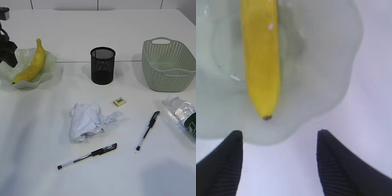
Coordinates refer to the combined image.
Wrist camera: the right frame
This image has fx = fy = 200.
Query: Q: how far are the fingertips from the wavy pale green plate at column 321, row 61?
Result: 149 mm
Query: Which way is the banana at column 260, row 61, left or right of the gripper jaws?
Result: Left
Query: From this vantage point, how far off is the banana at column 260, row 61?
Result: 205 mm
